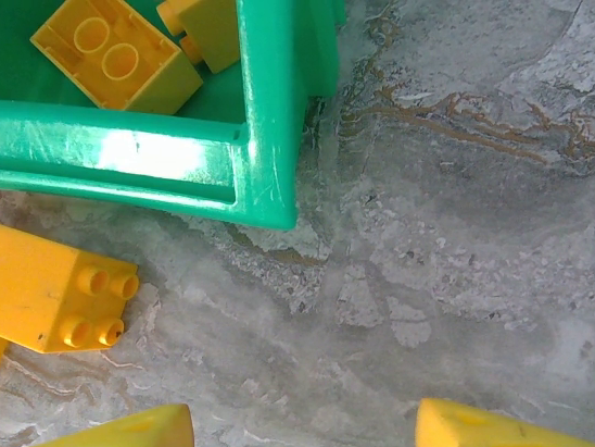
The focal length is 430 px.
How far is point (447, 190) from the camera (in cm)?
13.6
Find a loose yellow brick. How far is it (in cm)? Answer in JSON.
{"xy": [43, 287], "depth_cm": 12.4}
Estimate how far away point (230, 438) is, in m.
0.138
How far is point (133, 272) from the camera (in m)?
0.150
